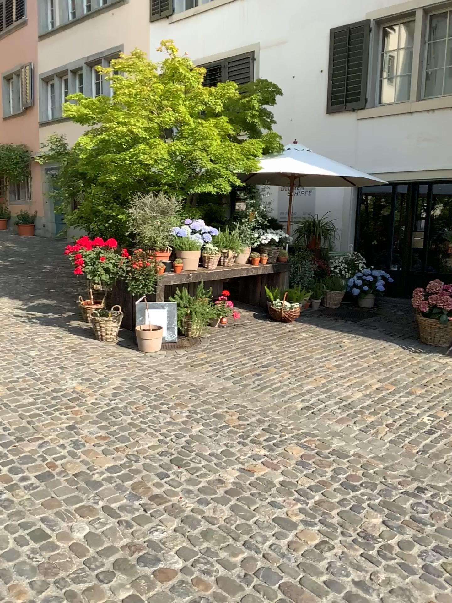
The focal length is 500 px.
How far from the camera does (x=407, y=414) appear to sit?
396cm

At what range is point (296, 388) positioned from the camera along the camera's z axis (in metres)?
4.39

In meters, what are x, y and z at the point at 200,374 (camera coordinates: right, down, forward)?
(-0.25, 0.68, 4.58)

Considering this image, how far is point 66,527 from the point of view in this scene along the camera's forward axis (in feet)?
7.52

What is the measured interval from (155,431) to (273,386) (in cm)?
141

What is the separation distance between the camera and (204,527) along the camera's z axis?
2.36m

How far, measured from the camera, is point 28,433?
125 inches

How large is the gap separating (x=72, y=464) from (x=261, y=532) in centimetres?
116

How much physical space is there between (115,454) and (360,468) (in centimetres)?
147

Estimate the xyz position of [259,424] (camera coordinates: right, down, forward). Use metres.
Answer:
(0.23, 0.89, 3.58)

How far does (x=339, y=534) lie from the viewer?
7.78 feet

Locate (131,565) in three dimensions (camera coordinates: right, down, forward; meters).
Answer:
(-0.40, 1.10, 2.08)

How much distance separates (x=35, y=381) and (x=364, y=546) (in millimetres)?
2875

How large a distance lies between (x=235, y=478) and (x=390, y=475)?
0.94 m

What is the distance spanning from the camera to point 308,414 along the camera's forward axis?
150 inches

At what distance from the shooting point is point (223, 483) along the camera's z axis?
2.76 meters

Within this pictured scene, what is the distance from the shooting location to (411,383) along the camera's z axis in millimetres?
4750
